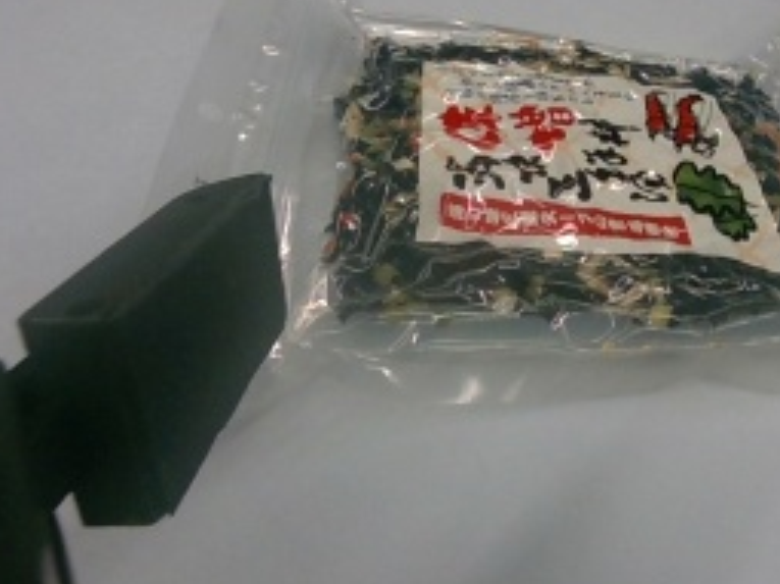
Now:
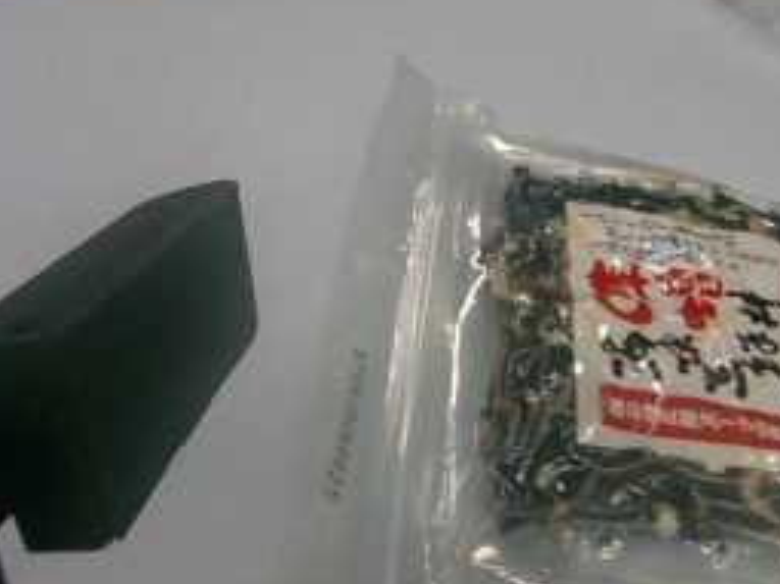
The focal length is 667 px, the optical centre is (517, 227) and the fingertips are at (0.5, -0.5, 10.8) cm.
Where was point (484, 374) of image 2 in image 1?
[332, 198]
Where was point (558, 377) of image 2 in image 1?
[402, 195]
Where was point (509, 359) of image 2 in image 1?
[354, 183]
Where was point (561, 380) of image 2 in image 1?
[405, 197]
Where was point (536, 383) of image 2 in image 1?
[380, 200]
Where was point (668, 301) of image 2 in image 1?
[518, 131]
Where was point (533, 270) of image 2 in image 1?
[386, 115]
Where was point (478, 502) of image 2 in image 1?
[319, 298]
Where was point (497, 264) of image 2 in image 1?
[350, 113]
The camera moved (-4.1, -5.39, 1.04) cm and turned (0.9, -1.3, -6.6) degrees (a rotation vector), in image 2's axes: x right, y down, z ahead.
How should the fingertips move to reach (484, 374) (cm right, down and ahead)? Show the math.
Match in image 1: (332, 198)
Lens distortion: small
With the camera's turn undone = (332, 198) rotated by (-0.9, 1.3, 6.6) degrees = (352, 189)
Shift in y = 189 - 374 = -185 px
Pixels from centre = 189 - 227 = -38 px
Depth = (focal length * move down - pixels from centre * move ahead) / shift = (667 * (-5.39) - (-38) * 1.04) / (-185) = (-3595.13 - (-39.52)) / (-185) = -3555.61 / (-185) = 19.2 cm
Right of the camera = (x - centre x) * depth / focal length = (484 - 517) * 19.2 / 667 = -0.9 cm
Down from the camera = (y - centre y) * depth / focal length = (374 - 227) * 19.2 / 667 = 4.2 cm
From the fingertips = (right, down, depth) - fingertips = (-0.9, 4.2, 19.2) - (0.5, -0.5, 10.8) = (-1.4, 4.7, 8.4) cm
Between the fingers? no
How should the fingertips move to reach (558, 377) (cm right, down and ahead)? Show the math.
Match in image 1: (402, 195)
Lens distortion: small
With the camera's turn undone = (402, 195) rotated by (-0.9, 1.3, 6.6) degrees = (421, 193)
Shift in y = 193 - 377 = -184 px
Pixels from centre = 193 - 227 = -34 px
Depth = (focal length * move down - pixels from centre * move ahead) / shift = (667 * (-5.39) - (-34) * 1.04) / (-184) = (-3595.13 - (-35.36)) / (-184) = -3559.77 / (-184) = 19.3 cm
Right of the camera = (x - centre x) * depth / focal length = (558 - 517) * 19.3 / 667 = 1.2 cm
Down from the camera = (y - centre y) * depth / focal length = (377 - 227) * 19.3 / 667 = 4.3 cm
From the fingertips = (right, down, depth) - fingertips = (1.2, 4.3, 19.3) - (0.5, -0.5, 10.8) = (0.7, 4.8, 8.5) cm
Between the fingers? no
